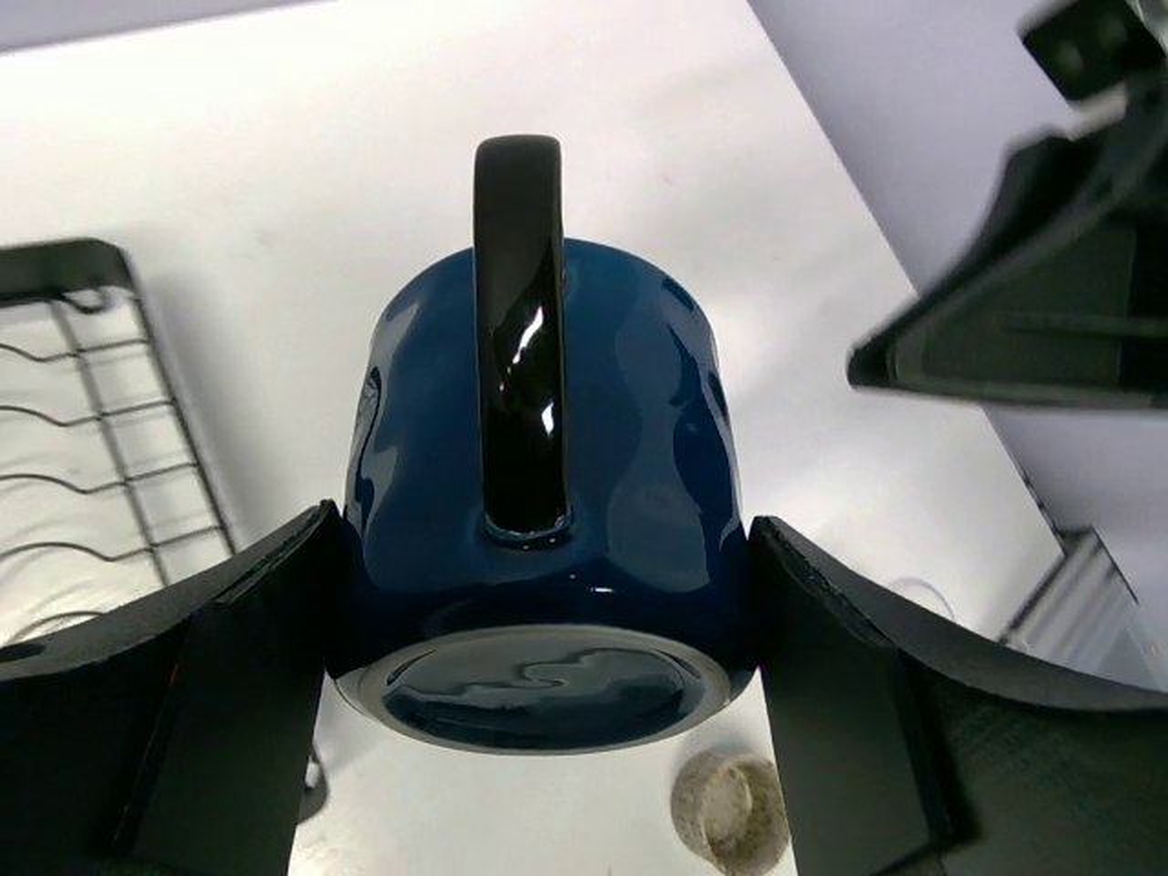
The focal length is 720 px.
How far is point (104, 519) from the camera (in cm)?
35.1
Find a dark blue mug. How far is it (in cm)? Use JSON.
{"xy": [544, 592], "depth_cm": 10.5}
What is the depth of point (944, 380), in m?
0.215
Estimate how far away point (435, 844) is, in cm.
39.6
